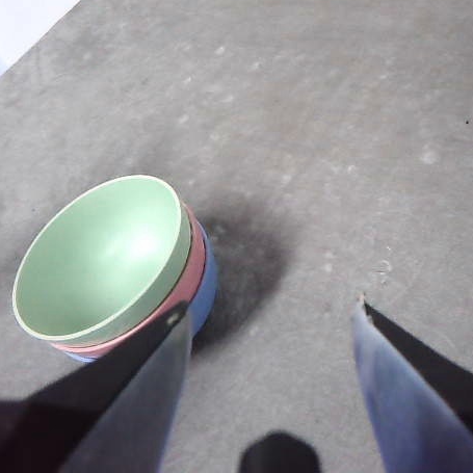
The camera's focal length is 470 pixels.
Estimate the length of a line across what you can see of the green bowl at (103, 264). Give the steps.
Real span ≈ 14.6 cm
Edges: (32, 334), (174, 192)
Span in the image = √((174 - 32)² + (334 - 192)²) = 201 px
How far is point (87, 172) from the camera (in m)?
0.61
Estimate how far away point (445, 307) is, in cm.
37.5
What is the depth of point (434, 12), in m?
0.60
